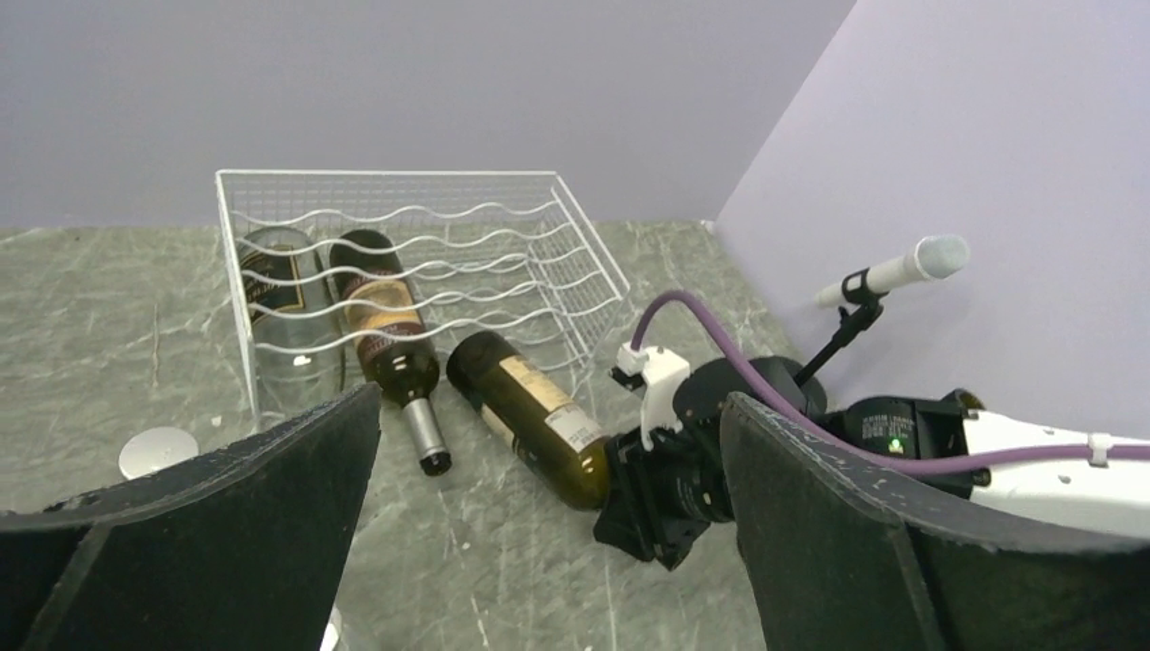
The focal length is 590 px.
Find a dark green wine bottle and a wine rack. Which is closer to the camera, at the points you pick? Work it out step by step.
Dark green wine bottle: pixel (533, 414), depth ≈ 54.4 cm
Wine rack: pixel (513, 271), depth ≈ 80.7 cm
Comparison: 54.4 < 80.7
Closer: dark green wine bottle
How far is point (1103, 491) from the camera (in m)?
0.294
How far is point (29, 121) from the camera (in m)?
0.539
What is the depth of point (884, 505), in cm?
7.8
